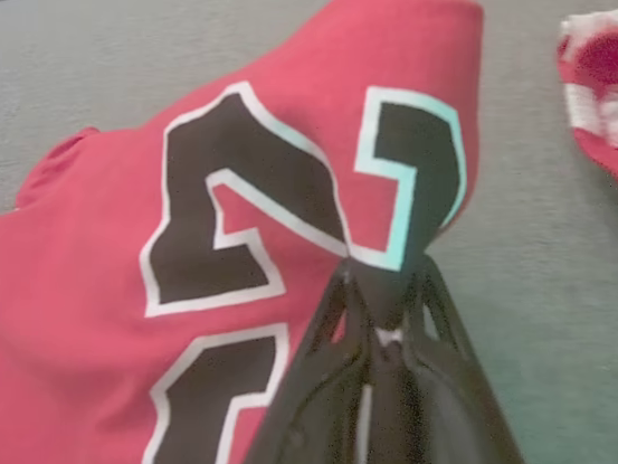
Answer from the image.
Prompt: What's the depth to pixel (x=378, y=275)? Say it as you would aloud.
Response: eight centimetres

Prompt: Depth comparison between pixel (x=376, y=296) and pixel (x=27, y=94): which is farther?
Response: pixel (x=27, y=94)

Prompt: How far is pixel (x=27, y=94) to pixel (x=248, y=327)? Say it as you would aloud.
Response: twenty-four centimetres

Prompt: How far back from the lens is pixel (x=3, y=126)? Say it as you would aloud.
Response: twenty-eight centimetres

